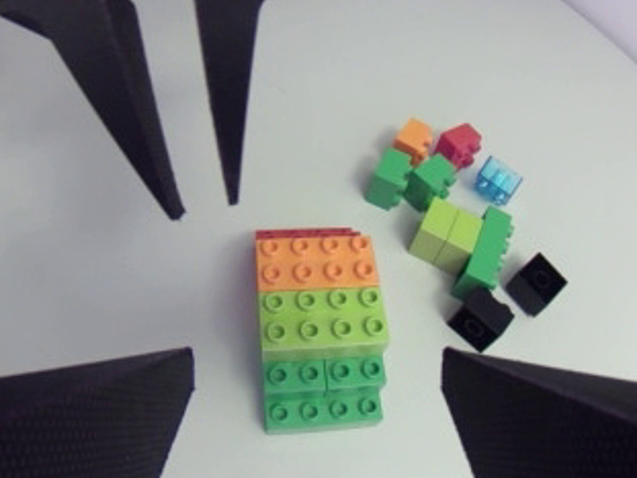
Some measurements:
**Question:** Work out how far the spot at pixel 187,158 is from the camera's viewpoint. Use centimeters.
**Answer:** 34.7

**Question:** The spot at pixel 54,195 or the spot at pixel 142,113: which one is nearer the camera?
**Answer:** spot at pixel 142,113

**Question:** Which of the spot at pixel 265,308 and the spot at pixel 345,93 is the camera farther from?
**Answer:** spot at pixel 345,93

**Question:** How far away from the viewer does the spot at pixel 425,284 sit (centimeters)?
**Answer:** 30.8

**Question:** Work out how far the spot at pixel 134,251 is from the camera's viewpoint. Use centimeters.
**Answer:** 29.9

